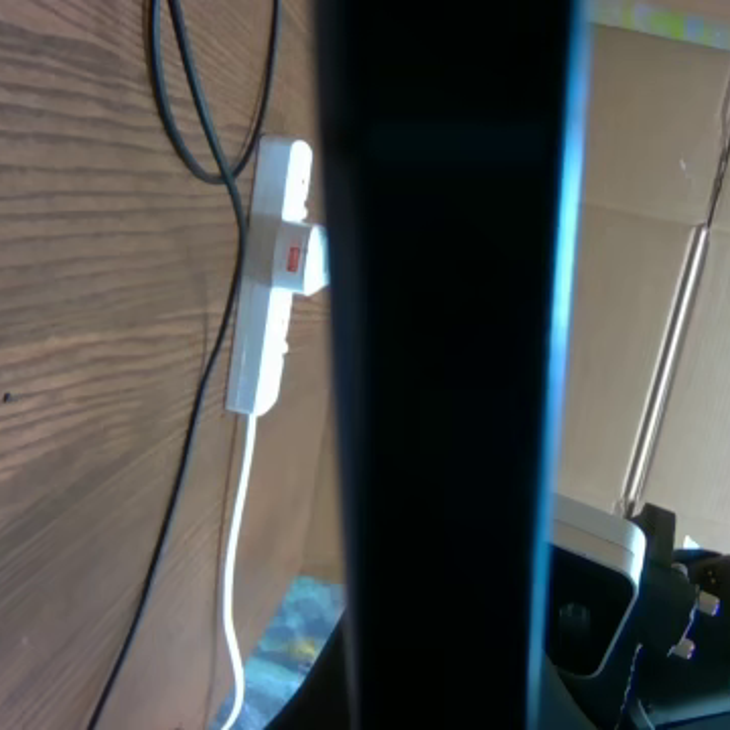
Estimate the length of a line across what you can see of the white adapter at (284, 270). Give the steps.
Real span ≈ 20.2 cm
Edge pixels: (265, 410), (302, 143)
Span in the image = √((302 - 265)² + (410 - 143)²) = 270 px
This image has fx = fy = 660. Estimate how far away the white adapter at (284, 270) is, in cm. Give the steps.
Depth = focal length · real span / span in the image = 660 · 20.2 / 270 = 49.4 cm
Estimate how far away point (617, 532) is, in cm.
18.4
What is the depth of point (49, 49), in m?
0.237
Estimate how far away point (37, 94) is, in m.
0.236
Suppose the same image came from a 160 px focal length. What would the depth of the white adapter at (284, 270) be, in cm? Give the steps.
Depth = focal length · real span / span in the image = 160 · 20.2 / 270 = 12.0 cm
